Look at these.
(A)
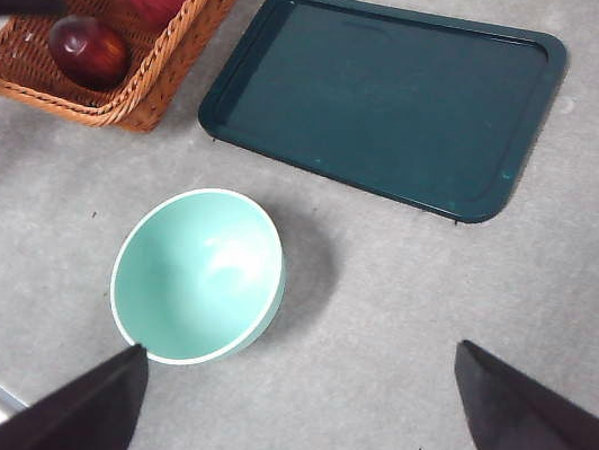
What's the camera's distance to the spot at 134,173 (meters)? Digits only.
0.451
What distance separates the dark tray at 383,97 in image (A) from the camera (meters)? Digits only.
0.409
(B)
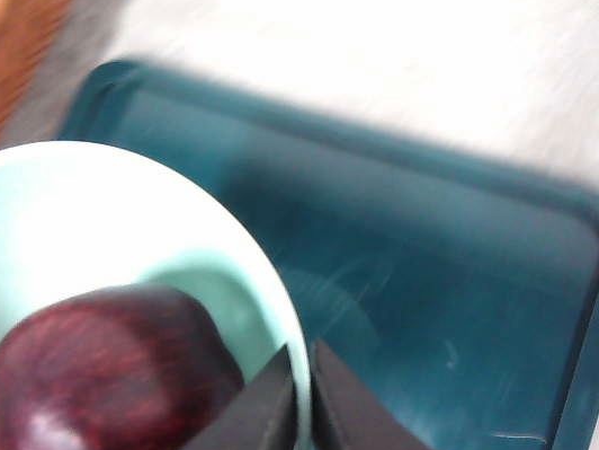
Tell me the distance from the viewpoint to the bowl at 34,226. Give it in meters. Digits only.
0.149
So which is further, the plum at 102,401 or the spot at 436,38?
spot at 436,38
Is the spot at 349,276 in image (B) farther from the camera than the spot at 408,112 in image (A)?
no
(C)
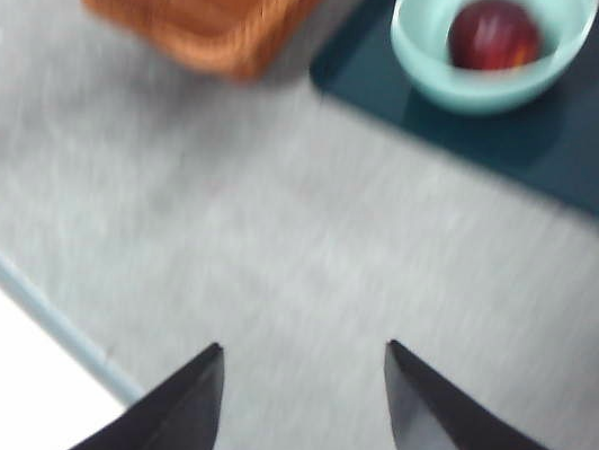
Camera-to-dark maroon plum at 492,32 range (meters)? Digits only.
0.327
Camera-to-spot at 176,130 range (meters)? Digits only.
0.424
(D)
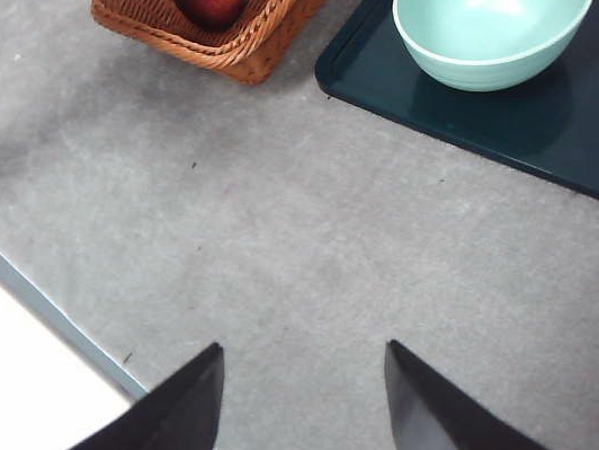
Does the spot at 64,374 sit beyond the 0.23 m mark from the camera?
yes
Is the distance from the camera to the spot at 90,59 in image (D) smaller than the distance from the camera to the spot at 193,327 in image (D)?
no
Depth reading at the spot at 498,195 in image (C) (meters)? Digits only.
0.329
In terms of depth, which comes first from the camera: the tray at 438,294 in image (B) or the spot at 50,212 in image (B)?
spot at 50,212 in image (B)
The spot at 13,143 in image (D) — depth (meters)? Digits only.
0.499
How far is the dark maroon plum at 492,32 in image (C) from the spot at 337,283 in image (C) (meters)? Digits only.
0.188
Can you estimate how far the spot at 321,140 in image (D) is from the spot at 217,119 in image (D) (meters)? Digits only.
0.098
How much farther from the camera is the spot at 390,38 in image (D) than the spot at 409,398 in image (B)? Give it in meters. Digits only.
0.209
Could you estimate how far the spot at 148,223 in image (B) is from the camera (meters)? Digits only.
0.153
